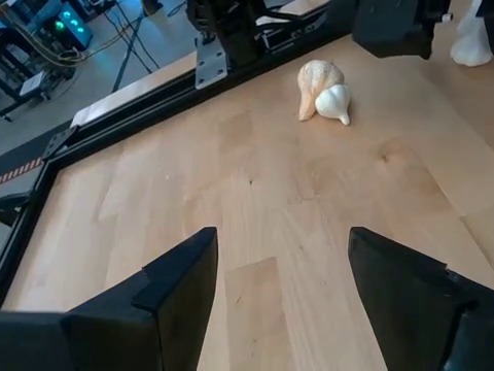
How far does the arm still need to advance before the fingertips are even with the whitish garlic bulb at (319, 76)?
26.4 centimetres
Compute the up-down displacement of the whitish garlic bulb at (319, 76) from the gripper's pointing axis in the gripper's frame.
4.7 centimetres up
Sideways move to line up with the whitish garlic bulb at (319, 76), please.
5.3 centimetres to the right
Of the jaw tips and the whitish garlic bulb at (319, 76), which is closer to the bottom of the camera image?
the jaw tips
